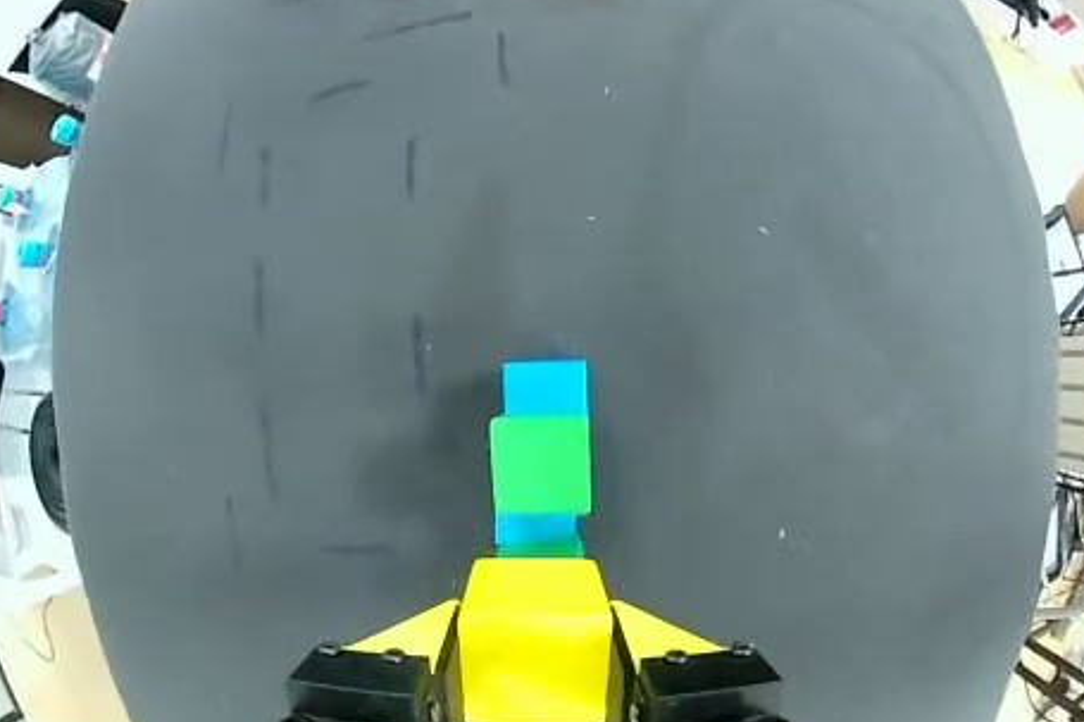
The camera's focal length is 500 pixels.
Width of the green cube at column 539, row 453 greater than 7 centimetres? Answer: Nope.
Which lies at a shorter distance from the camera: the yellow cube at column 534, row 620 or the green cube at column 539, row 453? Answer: The yellow cube.
